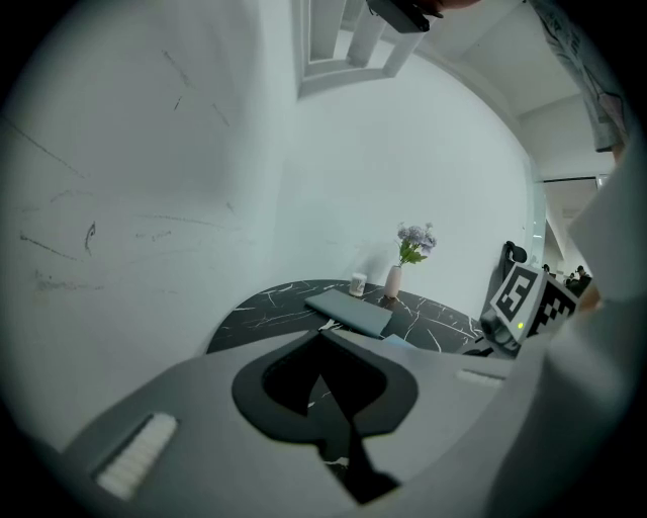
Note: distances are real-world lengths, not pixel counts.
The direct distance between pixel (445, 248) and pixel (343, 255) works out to 0.613 m.
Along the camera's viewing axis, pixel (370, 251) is 0.717 m out.
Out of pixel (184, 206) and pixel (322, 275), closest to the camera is pixel (184, 206).
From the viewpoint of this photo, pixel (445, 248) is 0.732 m away.
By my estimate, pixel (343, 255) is 0.705 m from the camera.
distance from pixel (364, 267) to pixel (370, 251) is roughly 0.084 m
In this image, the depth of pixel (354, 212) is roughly 0.681 m.
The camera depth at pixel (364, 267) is 0.725 m.
